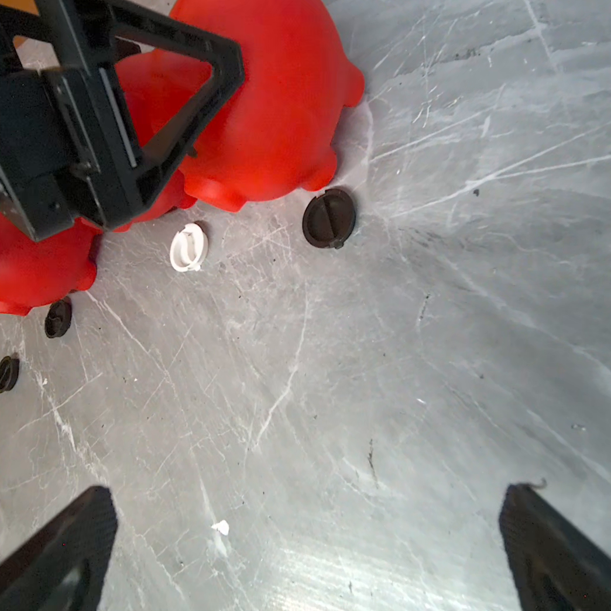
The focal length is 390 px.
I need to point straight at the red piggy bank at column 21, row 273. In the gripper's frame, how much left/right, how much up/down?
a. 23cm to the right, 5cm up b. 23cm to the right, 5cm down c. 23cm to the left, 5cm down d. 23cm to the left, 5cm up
c.
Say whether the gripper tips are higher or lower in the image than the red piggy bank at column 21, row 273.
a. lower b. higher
a.
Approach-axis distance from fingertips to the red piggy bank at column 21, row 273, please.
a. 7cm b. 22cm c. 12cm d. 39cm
b.
